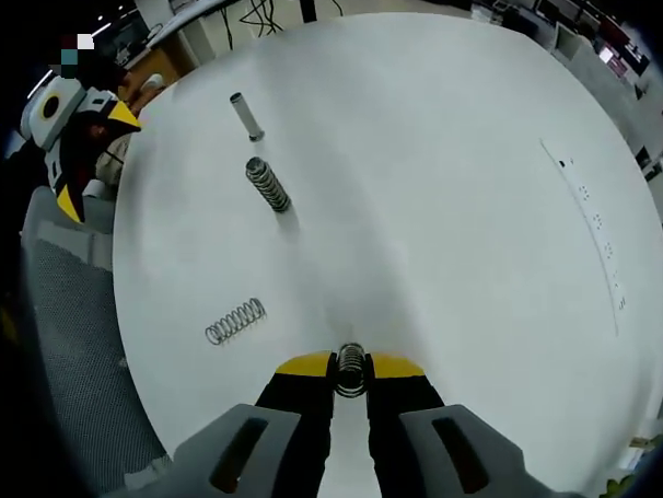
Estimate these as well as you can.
[request] As seen in the photo, which lies farther from the camera: the point at (480,210) or the point at (225,141)?
[reply] The point at (225,141)
[request] what depth is the point at (465,134) at
[reply] Approx. 18.7cm
[request] The point at (527,316) — depth?
[reply] Approx. 13.6cm
[request] Estimate how far from the lens the point at (456,89) is.
[reply] Approx. 20.8cm
[request] Compute the depth of the point at (464,315) in camera coordinates.
[reply] Approx. 14.5cm
[request] Depth reading at the point at (323,372)?
[reply] Approx. 8.4cm
[request] I'm wondering how far the point at (465,134) is from the point at (225,141).
[reply] Approx. 25.4cm
